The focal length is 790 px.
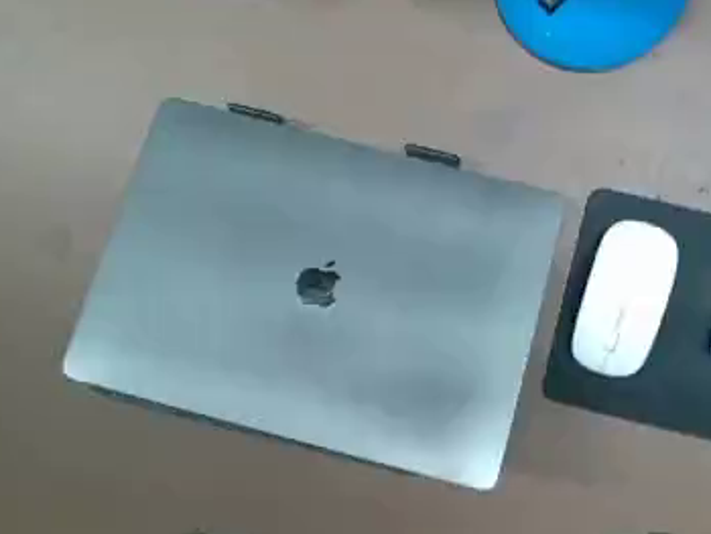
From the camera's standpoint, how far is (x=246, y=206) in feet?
1.88

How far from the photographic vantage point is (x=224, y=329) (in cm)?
55.5

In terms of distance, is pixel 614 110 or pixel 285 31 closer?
pixel 614 110

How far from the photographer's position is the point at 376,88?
588 mm

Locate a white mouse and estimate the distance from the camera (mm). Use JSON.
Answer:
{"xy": [622, 295], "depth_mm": 529}

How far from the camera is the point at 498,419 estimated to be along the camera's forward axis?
0.51m

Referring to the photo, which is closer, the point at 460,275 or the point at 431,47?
the point at 460,275

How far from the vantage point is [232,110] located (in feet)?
1.97

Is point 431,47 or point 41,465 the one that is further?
point 41,465

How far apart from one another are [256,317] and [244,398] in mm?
56

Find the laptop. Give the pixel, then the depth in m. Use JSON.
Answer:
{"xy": [324, 291], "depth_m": 0.549}

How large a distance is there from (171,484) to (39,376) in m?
0.14

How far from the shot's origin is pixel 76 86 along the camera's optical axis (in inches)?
25.55

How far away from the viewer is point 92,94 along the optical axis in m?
0.65

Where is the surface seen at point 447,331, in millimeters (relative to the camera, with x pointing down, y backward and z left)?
(44, -529, -63)

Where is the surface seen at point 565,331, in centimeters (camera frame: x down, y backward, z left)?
(4.8, -56.5, -15.5)

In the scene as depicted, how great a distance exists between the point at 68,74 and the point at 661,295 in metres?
0.48

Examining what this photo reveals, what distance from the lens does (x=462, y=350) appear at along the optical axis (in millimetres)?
524

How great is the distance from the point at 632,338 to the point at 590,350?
0.103 feet
